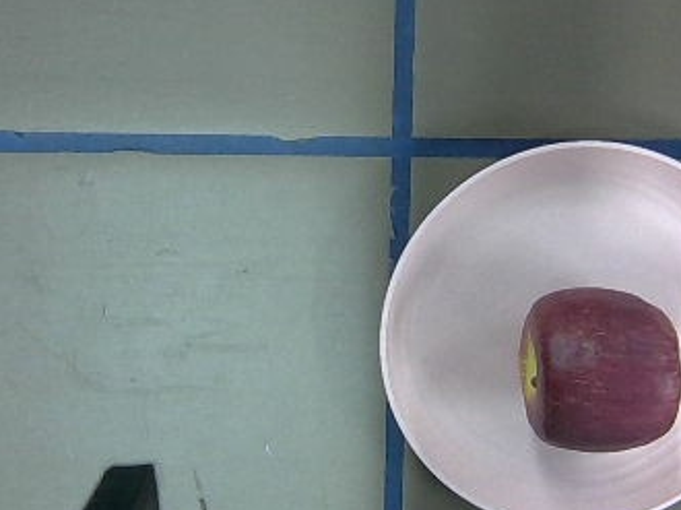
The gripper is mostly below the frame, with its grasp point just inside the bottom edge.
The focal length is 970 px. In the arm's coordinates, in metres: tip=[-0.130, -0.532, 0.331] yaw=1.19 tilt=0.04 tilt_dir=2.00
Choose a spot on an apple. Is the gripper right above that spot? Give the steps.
Apple: pixel (601, 364)
Going straight down, the gripper lands at: (396, 215)
Error right in the image ≈ 0.086 m
Error up in the image ≈ -0.056 m
Image right, in the arm's axes = (cos(yaw), sin(yaw)) = (cos(1.19), sin(1.19)) = (0.372, 0.928)
Image up, in the arm's axes = (-sin(yaw), cos(yaw)) = (-0.928, 0.372)
Move = error right × image right + error up × image up = 0.086 × (0.372, 0.928) + (-0.056) × (-0.928, 0.372) = (0.084, 0.059) m
Goal = tip + move = (-0.130, -0.532) + (0.084, 0.059) = (-0.046, -0.473) m
Distance to move = √(0.084² + 0.059²) = 0.103 m
Lined up (within 0.02 m)? 0.103 ≥ 0.02, so no
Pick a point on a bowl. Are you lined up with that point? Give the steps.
Bowl: pixel (560, 215)
Going straight down, the gripper lands at: (396, 215)
Error right in the image ≈ 0.081 m
Error up in the image ≈ -0.001 m
Image right, in the arm's axes = (cos(yaw), sin(yaw)) = (cos(1.19), sin(1.19)) = (0.372, 0.928)
Image up, in the arm's axes = (-sin(yaw), cos(yaw)) = (-0.928, 0.372)
Move = error right × image right + error up × image up = 0.081 × (0.372, 0.928) + (-0.001) × (-0.928, 0.372) = (0.031, 0.075) m
Goal = tip + move = (-0.130, -0.532) + (0.031, 0.075) = (-0.099, -0.457) m
Distance to move = √(0.031² + 0.075²) = 0.081 m
Lined up (within 0.02 m)? 0.081 ≥ 0.02, so no
